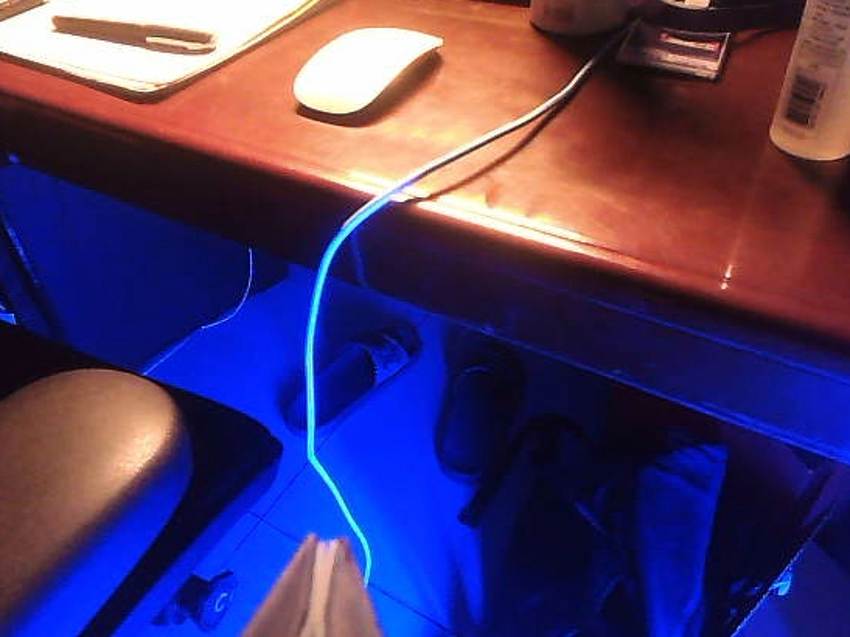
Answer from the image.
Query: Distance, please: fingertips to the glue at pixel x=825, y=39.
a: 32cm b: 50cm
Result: a
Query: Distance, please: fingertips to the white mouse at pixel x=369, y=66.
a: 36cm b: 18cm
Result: a
